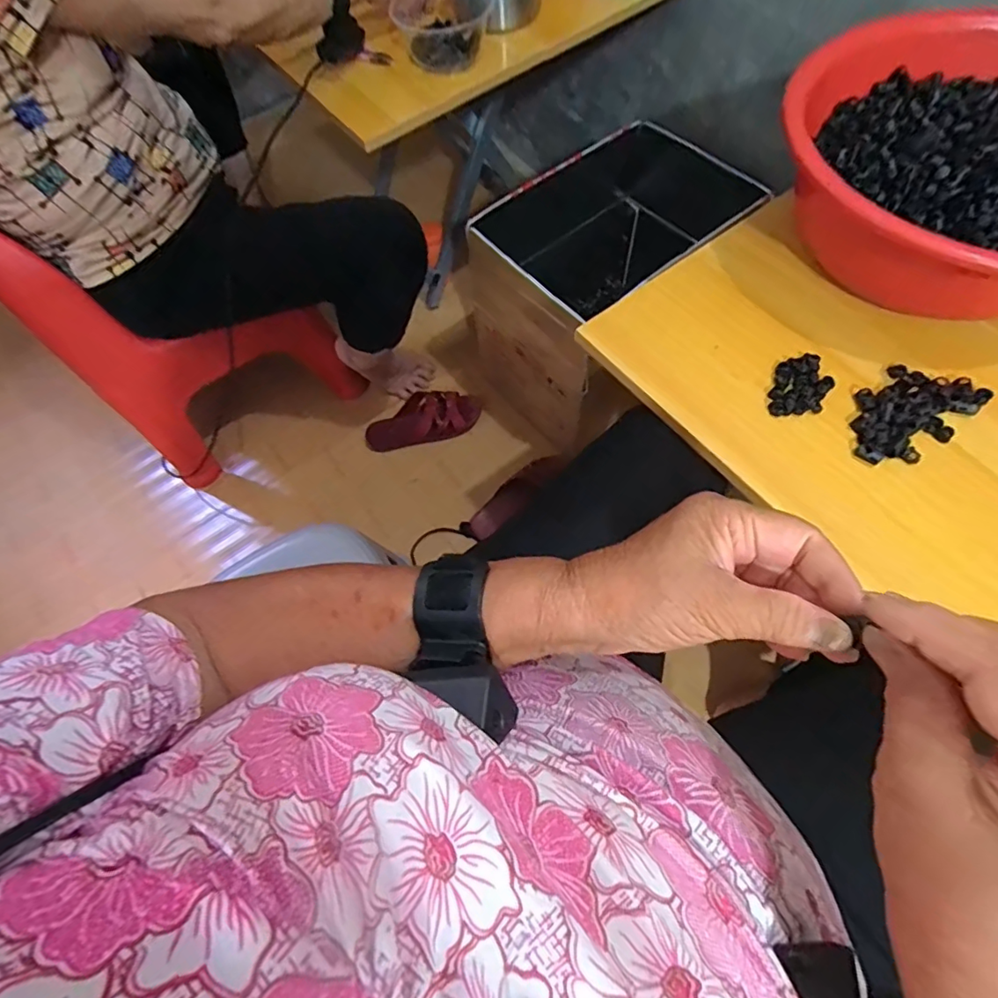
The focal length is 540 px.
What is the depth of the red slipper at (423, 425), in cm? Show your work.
Edges: (365, 430), (482, 407)
Physical span across the view ≈ 23.7 cm
Span in the image = √((482 - 365)² + (430 - 407)²) = 119 px
Depth = focal length × physical span / span in the image = 540 × 23.7 / 119 = 107.5 cm
